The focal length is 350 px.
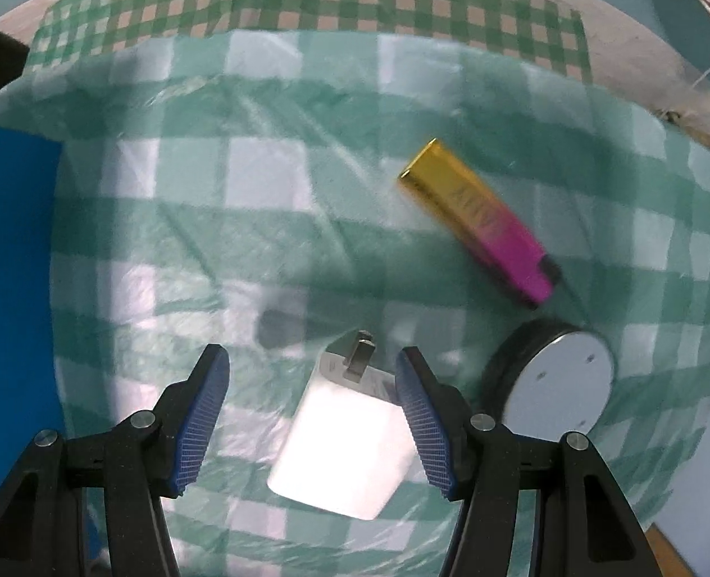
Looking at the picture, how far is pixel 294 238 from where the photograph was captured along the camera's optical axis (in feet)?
0.435

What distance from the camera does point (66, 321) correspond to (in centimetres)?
13.4

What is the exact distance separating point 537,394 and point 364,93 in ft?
0.444

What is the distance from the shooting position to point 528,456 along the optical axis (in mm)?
73

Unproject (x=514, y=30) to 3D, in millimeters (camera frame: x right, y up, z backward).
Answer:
(282, 411, -409)

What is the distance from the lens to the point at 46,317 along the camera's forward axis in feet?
0.425

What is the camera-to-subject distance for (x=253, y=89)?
0.399 feet

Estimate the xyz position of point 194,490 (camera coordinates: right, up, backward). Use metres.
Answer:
(-0.083, -0.113, -0.151)

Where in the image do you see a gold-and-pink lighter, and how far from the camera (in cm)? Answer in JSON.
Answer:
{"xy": [481, 222], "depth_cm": 12.4}

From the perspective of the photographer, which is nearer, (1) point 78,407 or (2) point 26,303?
(2) point 26,303

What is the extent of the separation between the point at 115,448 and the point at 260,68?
144 millimetres

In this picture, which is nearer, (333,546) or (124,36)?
(333,546)

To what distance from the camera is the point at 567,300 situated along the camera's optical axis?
139 mm

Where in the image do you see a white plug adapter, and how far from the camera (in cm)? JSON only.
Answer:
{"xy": [351, 448], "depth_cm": 11.6}

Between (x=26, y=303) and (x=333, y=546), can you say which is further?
(x=333, y=546)

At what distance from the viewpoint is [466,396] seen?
14.5 centimetres

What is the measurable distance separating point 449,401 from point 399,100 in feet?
0.366

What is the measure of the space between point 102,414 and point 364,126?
7.68 inches

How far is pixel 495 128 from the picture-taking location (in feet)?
0.416

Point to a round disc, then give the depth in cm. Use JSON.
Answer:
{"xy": [556, 381], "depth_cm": 11.5}
